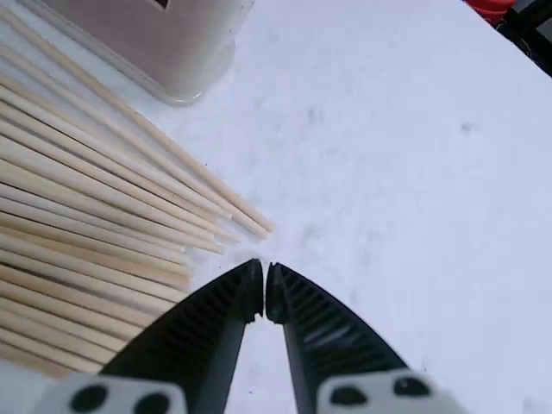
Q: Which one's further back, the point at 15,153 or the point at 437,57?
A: point at 437,57
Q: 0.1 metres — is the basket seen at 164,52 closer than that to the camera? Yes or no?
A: no
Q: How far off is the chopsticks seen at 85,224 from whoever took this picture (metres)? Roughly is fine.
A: 0.19
